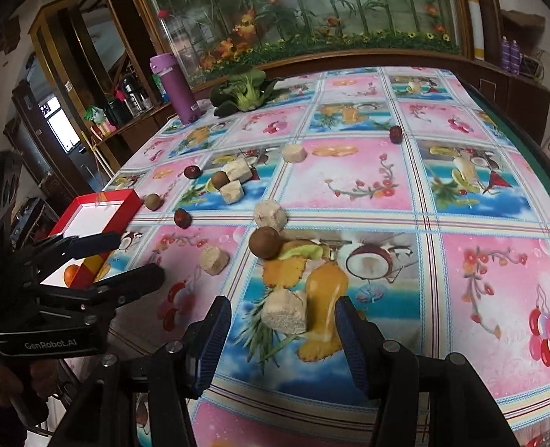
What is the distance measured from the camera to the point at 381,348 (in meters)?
0.069

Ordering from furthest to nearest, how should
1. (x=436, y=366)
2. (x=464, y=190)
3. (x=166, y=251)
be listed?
(x=166, y=251), (x=464, y=190), (x=436, y=366)

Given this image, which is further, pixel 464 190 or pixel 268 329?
pixel 464 190

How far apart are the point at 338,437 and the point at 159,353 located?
0.100 meters

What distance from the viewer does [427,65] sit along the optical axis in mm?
829

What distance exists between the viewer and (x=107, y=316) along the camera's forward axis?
3.66 inches

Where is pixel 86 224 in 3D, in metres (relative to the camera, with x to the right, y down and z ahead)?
(-0.364, -0.007, 0.345)

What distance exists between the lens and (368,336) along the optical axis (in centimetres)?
7.8

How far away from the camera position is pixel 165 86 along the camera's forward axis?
1.622ft

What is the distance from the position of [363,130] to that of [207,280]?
26.3 centimetres

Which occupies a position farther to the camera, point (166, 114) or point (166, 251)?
point (166, 114)

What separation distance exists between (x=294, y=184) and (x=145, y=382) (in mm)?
215

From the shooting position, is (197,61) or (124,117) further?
(124,117)

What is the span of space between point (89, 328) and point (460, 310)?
208 millimetres

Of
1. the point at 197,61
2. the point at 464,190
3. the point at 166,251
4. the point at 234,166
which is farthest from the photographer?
the point at 197,61

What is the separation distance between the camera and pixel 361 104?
1.146ft

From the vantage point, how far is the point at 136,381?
58mm

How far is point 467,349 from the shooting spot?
8.9cm

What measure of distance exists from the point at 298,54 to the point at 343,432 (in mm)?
1465

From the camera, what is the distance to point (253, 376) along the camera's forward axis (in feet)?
0.397

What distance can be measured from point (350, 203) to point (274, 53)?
1.336 metres

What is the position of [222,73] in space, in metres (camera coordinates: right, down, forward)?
(-0.328, -0.936, 1.223)

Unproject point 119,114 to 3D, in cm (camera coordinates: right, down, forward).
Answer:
(-119.8, -86.1, 137.8)
